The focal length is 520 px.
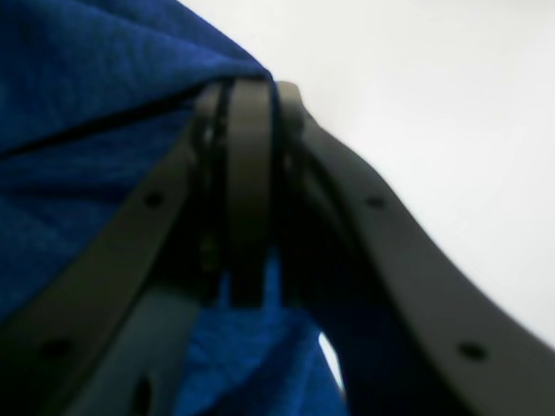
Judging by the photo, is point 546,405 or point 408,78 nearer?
point 546,405

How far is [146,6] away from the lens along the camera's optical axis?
0.388 ft

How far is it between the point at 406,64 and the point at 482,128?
0.031m

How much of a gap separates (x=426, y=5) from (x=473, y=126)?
3.8 centimetres

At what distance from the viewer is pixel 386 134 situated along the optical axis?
0.506 feet

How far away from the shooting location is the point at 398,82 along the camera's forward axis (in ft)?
0.495

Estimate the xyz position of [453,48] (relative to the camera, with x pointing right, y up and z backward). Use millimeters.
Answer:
(51, 47, -150)

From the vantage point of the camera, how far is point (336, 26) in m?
0.146

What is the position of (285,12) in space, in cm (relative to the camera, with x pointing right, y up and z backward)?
(0.2, 5.6, -14.4)

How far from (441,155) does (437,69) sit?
0.084ft

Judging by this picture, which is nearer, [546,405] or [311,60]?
[546,405]

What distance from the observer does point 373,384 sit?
0.244 feet

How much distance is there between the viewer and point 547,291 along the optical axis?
0.168 meters

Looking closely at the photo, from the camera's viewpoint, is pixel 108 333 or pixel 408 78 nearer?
pixel 108 333

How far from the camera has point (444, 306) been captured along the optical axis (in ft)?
0.210

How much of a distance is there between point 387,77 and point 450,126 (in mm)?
24

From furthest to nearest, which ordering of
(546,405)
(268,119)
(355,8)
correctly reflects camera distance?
1. (355,8)
2. (268,119)
3. (546,405)

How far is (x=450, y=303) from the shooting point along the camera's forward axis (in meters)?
0.065

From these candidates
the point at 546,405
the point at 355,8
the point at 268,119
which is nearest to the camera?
the point at 546,405

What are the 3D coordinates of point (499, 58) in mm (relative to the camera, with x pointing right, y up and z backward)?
(65, 44, -152)

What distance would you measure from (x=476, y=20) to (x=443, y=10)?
0.010 meters

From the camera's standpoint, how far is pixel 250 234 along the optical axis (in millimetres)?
95
